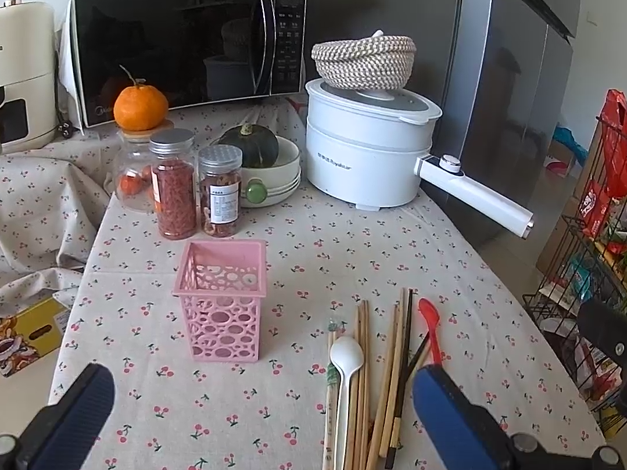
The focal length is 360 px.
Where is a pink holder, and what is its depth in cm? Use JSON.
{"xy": [218, 322], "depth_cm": 31.3}
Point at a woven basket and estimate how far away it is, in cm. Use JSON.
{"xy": [372, 63], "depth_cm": 45.8}
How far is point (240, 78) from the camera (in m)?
0.63
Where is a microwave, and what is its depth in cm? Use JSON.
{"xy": [205, 39], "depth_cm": 54.4}
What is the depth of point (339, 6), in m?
0.70
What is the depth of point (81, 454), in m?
0.08
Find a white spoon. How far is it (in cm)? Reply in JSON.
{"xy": [347, 357], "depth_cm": 33.8}
